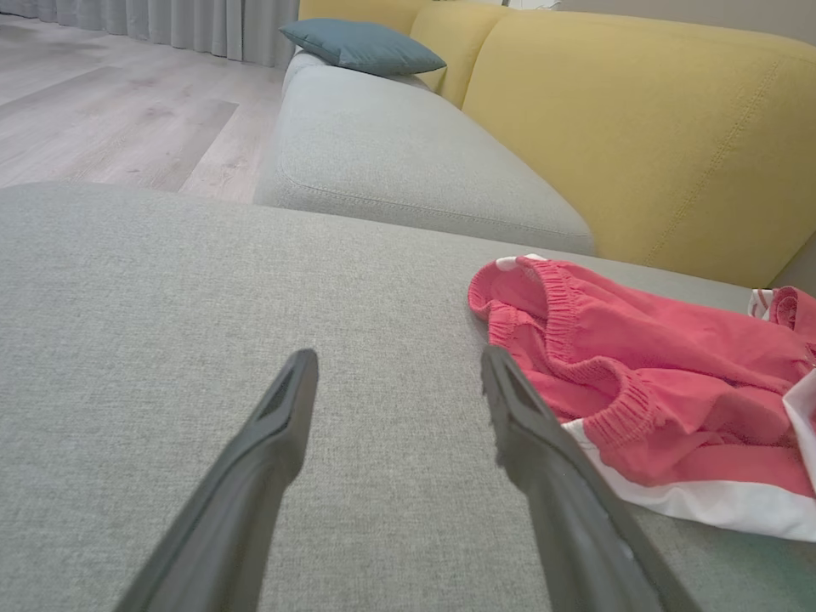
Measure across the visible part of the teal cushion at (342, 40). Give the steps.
True size ≈ 65.2 cm
Edge pixels: (284, 26), (444, 67)
Size in pixels = sqrt((444 - 284)^2 + (67 - 26)^2) = 165 px
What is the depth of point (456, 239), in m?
0.44
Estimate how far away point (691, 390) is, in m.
0.20
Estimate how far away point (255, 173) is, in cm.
141.5
